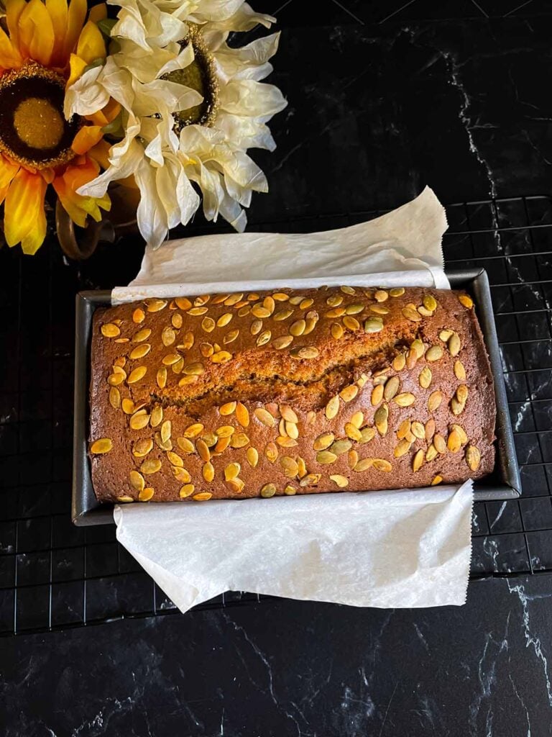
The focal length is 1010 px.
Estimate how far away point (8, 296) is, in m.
0.676
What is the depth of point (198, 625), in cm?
64.6
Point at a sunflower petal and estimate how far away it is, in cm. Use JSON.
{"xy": [25, 211], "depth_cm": 53.7}
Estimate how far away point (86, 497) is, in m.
0.567
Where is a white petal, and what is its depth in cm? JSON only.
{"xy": [251, 98], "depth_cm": 55.3}
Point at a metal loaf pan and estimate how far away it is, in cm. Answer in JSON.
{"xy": [83, 365], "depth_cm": 58.1}
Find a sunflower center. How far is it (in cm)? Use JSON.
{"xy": [197, 83], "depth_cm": 53.6}
